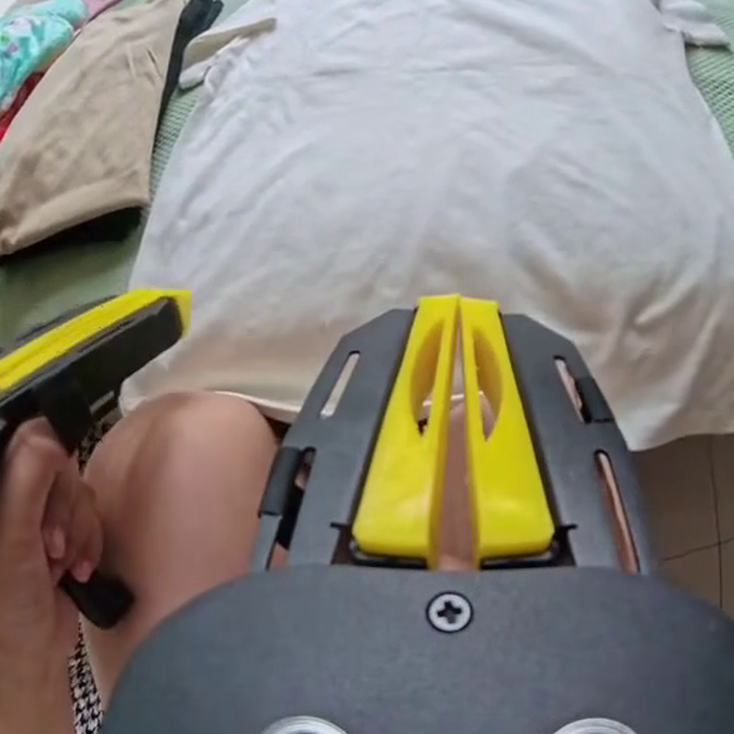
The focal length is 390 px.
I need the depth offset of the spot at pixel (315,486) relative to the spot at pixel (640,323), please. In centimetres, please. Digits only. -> -13.7
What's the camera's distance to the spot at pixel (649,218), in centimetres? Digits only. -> 20.5
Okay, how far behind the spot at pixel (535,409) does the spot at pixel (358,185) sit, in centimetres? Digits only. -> 20.1
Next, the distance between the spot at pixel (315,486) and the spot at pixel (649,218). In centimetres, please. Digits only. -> 26.8
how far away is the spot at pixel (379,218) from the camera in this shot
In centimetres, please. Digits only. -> 26.7
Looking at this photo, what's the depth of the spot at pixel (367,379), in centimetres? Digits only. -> 9.1
